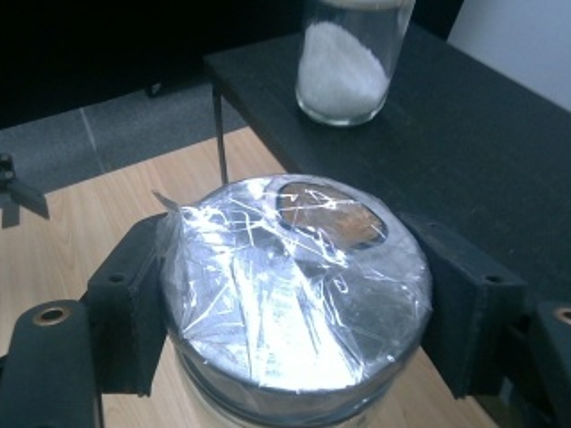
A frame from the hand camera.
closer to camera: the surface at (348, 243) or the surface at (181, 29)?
the surface at (348, 243)
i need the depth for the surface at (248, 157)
645 mm
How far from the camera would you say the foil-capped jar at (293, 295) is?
77 mm
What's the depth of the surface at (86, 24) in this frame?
836 mm
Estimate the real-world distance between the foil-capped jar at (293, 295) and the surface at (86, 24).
988 mm
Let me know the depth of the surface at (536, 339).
67 mm
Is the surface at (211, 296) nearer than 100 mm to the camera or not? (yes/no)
yes
